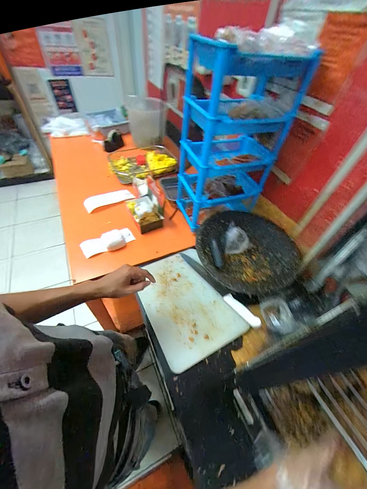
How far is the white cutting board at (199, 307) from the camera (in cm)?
65.8
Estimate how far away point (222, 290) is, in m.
0.681
